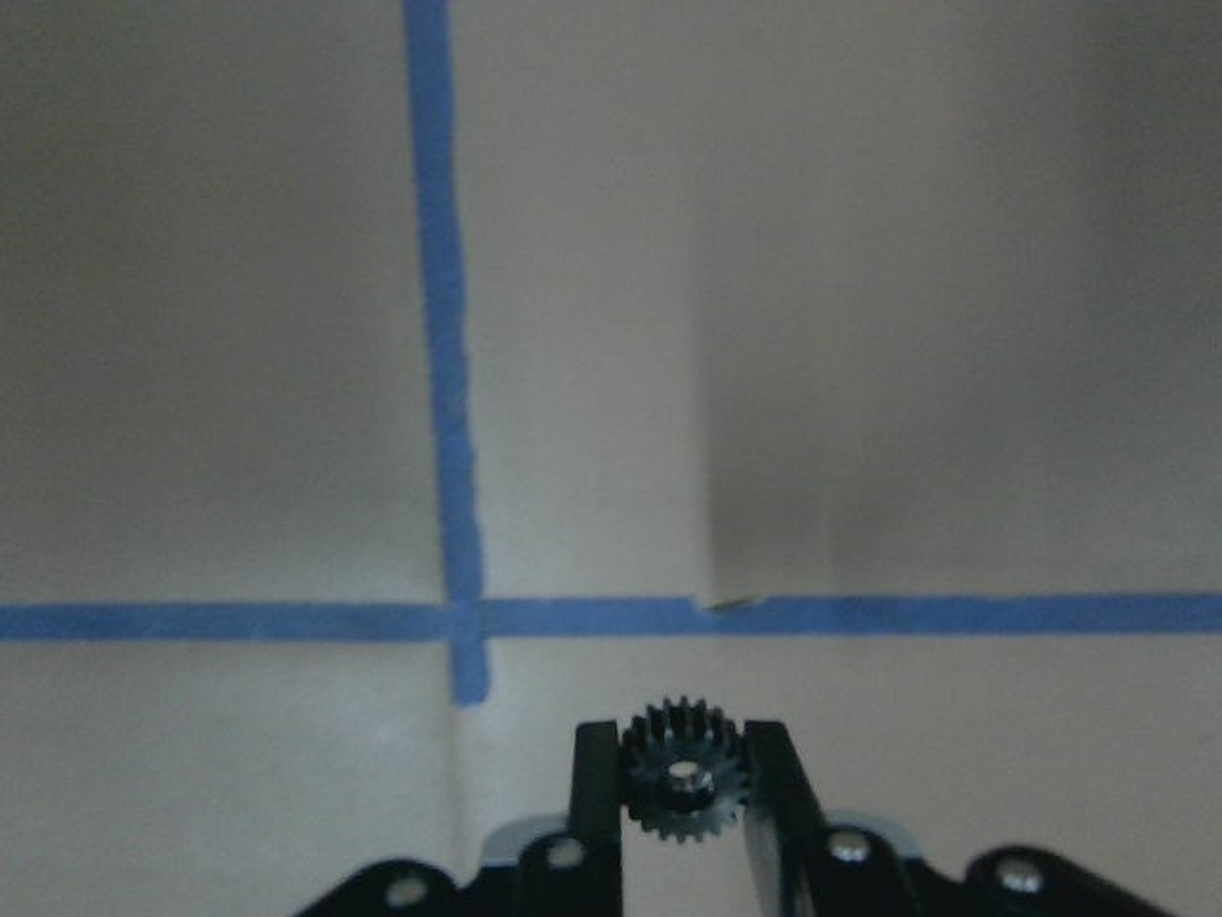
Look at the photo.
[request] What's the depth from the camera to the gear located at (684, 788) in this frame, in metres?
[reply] 0.145 metres
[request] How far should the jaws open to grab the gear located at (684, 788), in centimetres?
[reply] 1.9 centimetres
